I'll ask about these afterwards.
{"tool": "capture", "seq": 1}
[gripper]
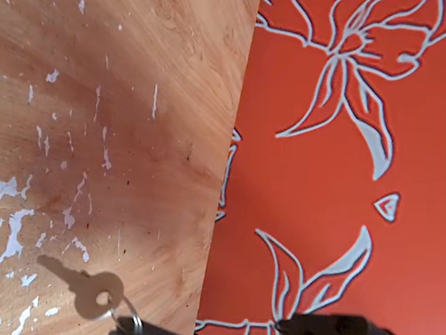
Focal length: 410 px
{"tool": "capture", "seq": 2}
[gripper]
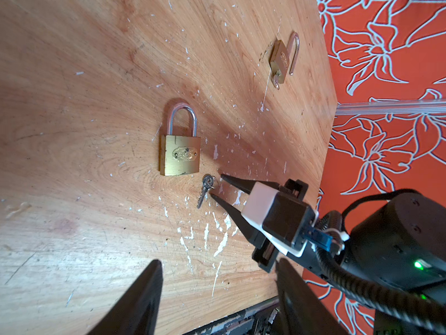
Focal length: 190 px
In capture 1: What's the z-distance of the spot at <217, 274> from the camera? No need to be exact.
79 cm

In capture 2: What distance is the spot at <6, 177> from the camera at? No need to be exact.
12 cm

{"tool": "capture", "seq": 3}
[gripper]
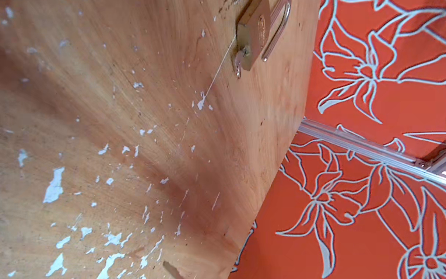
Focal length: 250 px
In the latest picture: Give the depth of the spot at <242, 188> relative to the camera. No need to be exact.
47 cm

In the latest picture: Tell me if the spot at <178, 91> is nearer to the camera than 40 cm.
yep

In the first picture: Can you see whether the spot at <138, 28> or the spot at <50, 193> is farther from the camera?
the spot at <138, 28>

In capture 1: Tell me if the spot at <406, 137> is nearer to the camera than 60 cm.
nope

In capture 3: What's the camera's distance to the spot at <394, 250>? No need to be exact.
68 cm

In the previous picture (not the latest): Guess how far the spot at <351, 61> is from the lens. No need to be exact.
65 cm

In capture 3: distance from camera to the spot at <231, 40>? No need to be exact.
25 cm

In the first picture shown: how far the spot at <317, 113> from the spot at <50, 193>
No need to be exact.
64 cm

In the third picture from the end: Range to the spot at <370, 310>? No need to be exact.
75 cm

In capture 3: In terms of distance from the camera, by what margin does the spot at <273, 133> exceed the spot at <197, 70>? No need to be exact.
33 cm

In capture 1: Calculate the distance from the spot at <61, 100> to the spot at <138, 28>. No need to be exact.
11 cm

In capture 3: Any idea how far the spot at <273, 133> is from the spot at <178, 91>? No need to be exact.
37 cm

